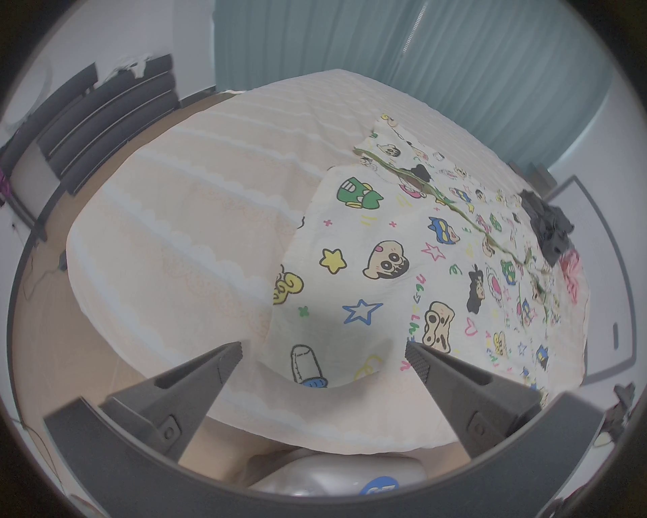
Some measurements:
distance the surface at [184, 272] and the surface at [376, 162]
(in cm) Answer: 27.1 cm.
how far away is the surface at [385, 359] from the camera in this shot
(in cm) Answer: 11.7 cm.
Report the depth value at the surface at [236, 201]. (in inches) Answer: 6.2 in.
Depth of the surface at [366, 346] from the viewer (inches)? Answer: 4.6 in.
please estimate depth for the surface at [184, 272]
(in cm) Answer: 11.8 cm.
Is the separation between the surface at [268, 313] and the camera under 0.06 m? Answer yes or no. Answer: No.
